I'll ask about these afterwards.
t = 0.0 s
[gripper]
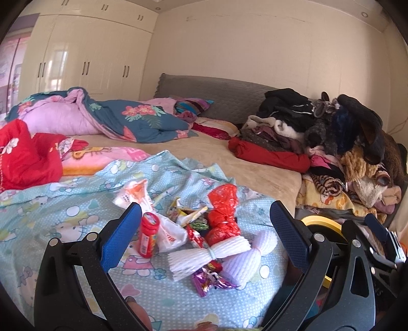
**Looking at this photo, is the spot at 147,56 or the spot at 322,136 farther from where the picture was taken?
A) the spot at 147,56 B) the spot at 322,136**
A) the spot at 147,56

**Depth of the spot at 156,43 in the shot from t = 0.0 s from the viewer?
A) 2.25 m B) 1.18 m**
A) 2.25 m

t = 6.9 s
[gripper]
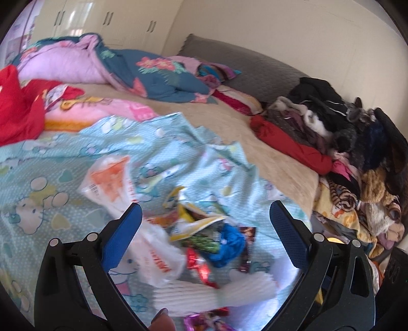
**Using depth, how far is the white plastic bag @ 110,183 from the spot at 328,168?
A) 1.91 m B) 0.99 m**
B) 0.99 m

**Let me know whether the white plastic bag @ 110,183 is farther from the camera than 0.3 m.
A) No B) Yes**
A) No

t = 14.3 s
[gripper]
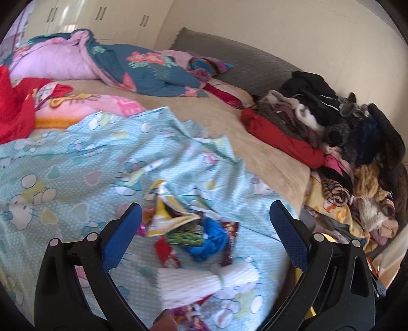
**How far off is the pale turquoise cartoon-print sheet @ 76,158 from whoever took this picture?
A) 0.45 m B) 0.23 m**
B) 0.23 m

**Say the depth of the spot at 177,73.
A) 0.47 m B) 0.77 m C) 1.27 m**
B) 0.77 m

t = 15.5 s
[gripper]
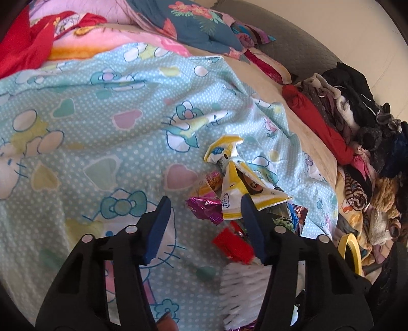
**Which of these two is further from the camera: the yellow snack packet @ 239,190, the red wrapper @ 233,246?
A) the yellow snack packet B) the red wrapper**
A) the yellow snack packet

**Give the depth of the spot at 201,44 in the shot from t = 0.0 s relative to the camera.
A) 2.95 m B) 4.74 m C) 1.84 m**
C) 1.84 m

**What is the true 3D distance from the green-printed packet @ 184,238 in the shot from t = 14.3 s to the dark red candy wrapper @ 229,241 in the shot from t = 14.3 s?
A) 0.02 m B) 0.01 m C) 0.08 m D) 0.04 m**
C) 0.08 m

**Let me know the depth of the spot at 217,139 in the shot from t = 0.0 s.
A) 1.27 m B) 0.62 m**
A) 1.27 m

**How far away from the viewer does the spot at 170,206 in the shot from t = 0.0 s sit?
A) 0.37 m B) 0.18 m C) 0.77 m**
A) 0.37 m

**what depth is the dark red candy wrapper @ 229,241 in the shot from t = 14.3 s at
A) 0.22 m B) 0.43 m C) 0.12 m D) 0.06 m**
A) 0.22 m

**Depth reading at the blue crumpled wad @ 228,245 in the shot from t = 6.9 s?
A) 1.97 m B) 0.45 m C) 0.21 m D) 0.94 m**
C) 0.21 m

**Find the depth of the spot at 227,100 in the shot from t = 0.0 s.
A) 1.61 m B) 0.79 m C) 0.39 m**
A) 1.61 m

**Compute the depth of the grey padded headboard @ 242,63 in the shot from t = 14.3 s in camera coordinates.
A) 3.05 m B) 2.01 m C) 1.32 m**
C) 1.32 m

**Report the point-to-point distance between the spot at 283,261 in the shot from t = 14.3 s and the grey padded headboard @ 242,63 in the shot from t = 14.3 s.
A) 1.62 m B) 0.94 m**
A) 1.62 m

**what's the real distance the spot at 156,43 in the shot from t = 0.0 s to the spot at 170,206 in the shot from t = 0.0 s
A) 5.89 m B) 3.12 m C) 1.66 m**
B) 3.12 m

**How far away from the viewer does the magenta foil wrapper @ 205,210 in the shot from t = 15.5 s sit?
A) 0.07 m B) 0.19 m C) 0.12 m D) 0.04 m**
C) 0.12 m

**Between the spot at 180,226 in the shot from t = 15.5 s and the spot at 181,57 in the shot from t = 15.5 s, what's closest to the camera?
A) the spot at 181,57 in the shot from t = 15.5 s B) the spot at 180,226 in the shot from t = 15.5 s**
B) the spot at 180,226 in the shot from t = 15.5 s

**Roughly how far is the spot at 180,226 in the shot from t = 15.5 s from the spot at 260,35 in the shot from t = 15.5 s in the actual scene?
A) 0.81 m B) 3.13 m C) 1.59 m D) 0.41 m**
C) 1.59 m

